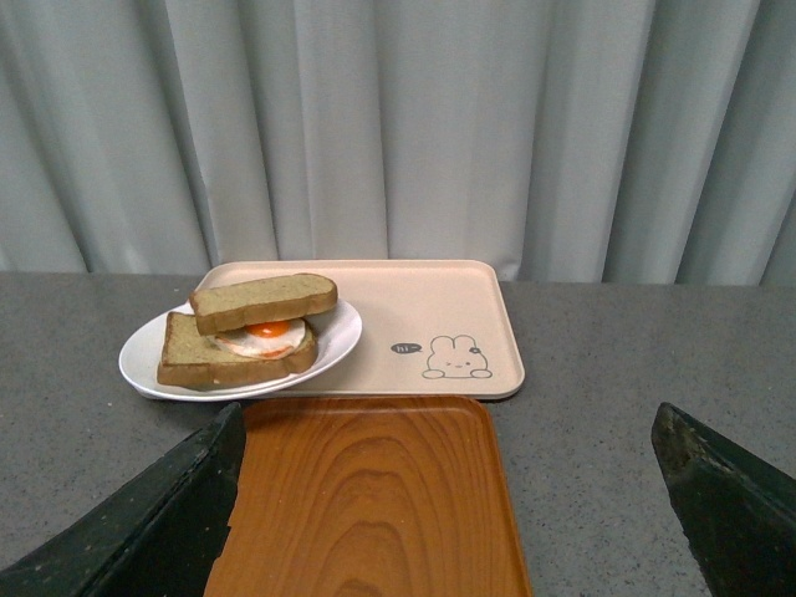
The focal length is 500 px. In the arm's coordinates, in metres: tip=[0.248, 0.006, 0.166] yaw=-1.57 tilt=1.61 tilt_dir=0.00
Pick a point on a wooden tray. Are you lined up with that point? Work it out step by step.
Wooden tray: pixel (367, 499)
Spot straight below the gripper: below the image
Gap right in the image ≈ -0.038 m
Gap up in the image ≈ 0.177 m
Image right, in the arm's axes = (cos(yaw), sin(yaw)) = (cos(-1.57), sin(-1.57)) = (0.001, -1.000)
Image up, in the arm's axes = (-sin(yaw), cos(yaw)) = (1.000, 0.001)
Move = gap right · image right + gap up · image up = -0.038 · (0.001, -1.000) + 0.177 · (1.000, 0.001) = (0.177, 0.038) m
New position = tip + move = (0.248, 0.006) + (0.177, 0.038) = (0.425, 0.044) m
Length of the move = √(0.177² + 0.038²) = 0.181 m
Lined up (within 0.02 m)? 0.181 ≥ 0.02, so no
